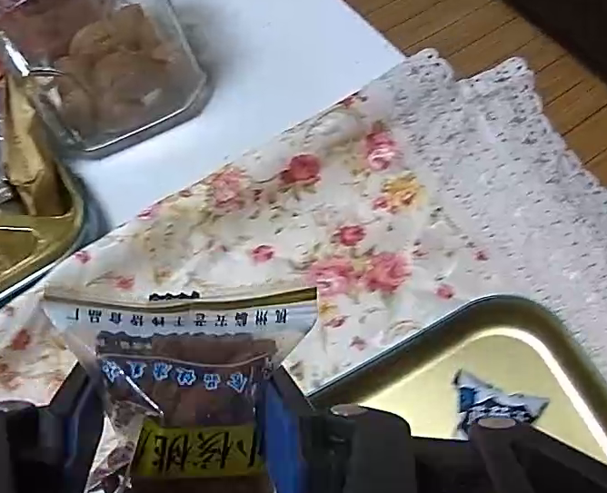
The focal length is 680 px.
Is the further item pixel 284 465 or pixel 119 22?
pixel 119 22

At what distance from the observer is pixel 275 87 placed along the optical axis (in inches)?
19.05

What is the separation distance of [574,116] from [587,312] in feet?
1.60

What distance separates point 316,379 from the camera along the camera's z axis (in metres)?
0.36

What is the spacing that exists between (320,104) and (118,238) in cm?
17.2

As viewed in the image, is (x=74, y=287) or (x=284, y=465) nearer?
(x=284, y=465)

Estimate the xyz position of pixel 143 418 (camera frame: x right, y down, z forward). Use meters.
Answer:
(-0.029, 0.032, 0.121)

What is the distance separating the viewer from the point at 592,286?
354 mm

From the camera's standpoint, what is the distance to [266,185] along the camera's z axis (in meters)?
0.40

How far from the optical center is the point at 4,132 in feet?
1.36

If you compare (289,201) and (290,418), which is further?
(289,201)

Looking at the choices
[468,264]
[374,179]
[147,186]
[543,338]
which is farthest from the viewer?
[147,186]

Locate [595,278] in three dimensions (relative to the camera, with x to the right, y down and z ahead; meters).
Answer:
(0.165, 0.019, 0.355)

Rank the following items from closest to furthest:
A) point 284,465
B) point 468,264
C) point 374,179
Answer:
point 284,465 < point 468,264 < point 374,179

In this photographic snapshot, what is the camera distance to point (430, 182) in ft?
1.34

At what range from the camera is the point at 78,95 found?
17.13 inches

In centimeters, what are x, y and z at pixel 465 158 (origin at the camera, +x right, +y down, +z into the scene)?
(10.1, -5.3, 41.0)

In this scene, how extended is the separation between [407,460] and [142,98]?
0.41m

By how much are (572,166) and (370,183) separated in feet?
0.45

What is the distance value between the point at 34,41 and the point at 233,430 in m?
0.35

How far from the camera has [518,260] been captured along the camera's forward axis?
0.37 meters

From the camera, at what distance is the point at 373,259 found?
39.2cm

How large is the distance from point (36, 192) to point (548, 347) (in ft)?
1.03
